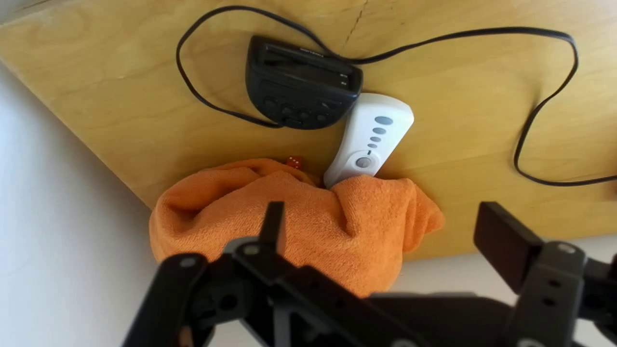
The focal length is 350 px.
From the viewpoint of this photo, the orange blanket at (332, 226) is 12.1 inches away.
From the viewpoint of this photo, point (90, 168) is 17.0 inches away.
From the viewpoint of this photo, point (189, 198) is 13.9 inches away.
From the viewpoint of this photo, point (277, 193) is 13.0 inches away.
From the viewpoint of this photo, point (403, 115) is 12.7 inches away.
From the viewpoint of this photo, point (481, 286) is 20.7 inches away.
